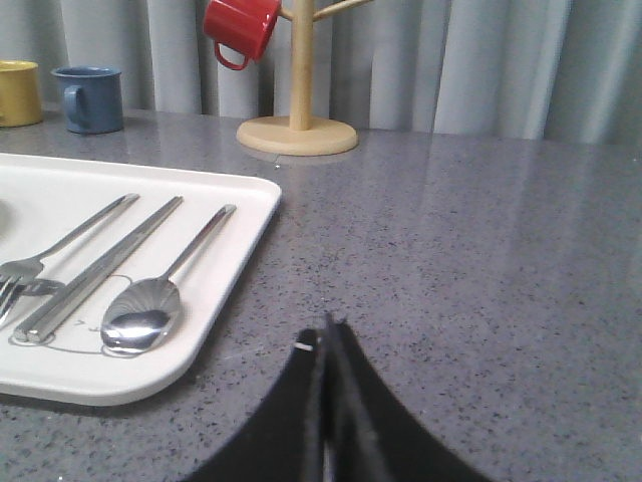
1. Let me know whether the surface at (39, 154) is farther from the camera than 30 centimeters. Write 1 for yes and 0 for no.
1
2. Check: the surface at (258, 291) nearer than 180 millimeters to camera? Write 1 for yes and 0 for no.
0
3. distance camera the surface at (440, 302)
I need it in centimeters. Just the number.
29.3
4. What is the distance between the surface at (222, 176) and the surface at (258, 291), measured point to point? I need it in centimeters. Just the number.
16.9
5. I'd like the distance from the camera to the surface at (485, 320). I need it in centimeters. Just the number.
27.8
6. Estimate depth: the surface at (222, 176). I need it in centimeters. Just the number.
43.5
